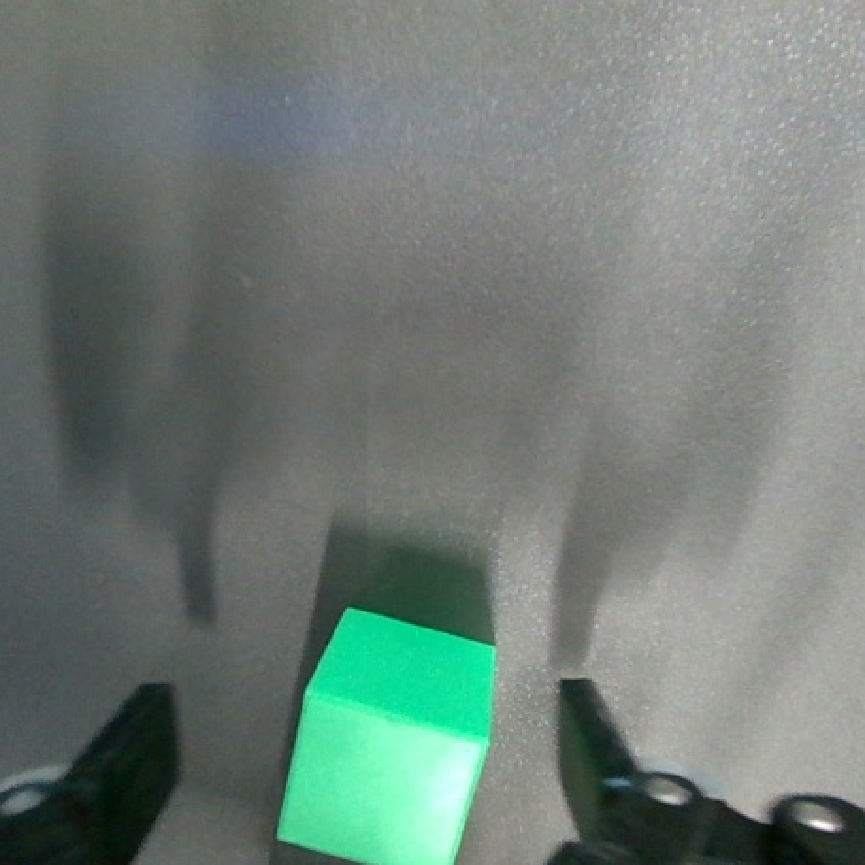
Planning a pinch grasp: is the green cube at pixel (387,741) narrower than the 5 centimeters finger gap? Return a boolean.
True

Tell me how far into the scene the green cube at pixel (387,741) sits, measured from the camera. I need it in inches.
5 inches.

